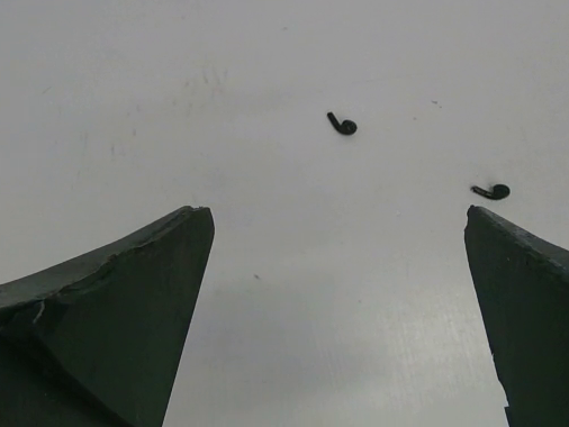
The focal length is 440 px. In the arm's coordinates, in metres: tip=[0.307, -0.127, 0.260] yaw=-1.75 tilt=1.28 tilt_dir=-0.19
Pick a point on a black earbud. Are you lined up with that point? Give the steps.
Black earbud: at (348, 127)
Going straight down, the gripper lands at: (327, 296)
Error right in the image: about 0.017 m
Error up in the image: about 0.154 m
Image right, in the arm's axes = (cos(yaw), sin(yaw)) = (cos(-1.75), sin(-1.75)) = (-0.178, -0.984)
Image up, in the arm's axes = (-sin(yaw), cos(yaw)) = (0.984, -0.178)
Move = error right * image right + error up * image up = 0.017 * (-0.178, -0.984) + 0.154 * (0.984, -0.178) = (0.149, -0.044) m
Target = tip + move = (0.307, -0.127) + (0.149, -0.044) = (0.456, -0.171) m
Distance to move = sqrt(0.149^2 + (-0.044)^2) = 0.155 m
Lined up (within 0.02 m)? 0.155 >= 0.02, so no
